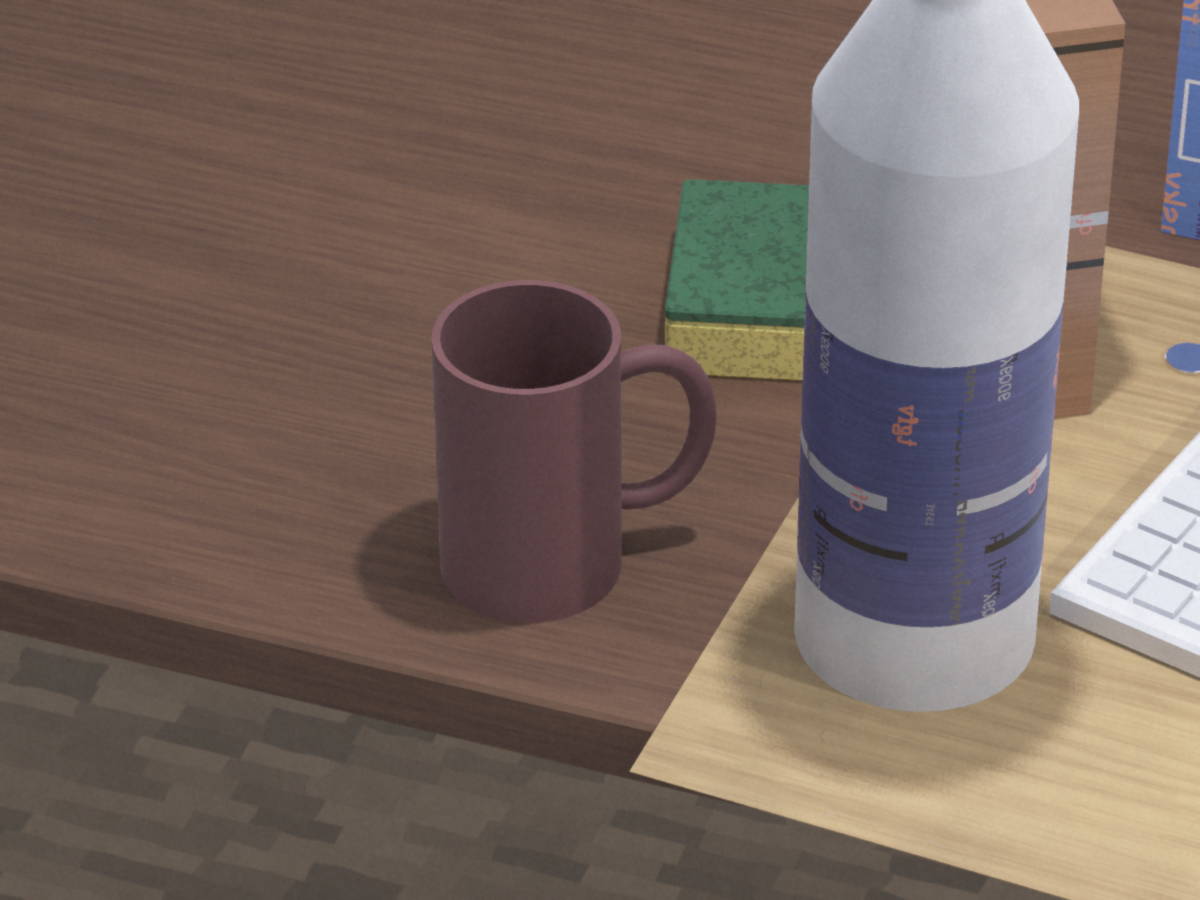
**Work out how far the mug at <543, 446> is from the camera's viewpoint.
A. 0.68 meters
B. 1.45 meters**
B

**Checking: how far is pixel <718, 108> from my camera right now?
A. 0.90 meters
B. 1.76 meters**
B

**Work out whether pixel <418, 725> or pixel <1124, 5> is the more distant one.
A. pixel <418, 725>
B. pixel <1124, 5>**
B

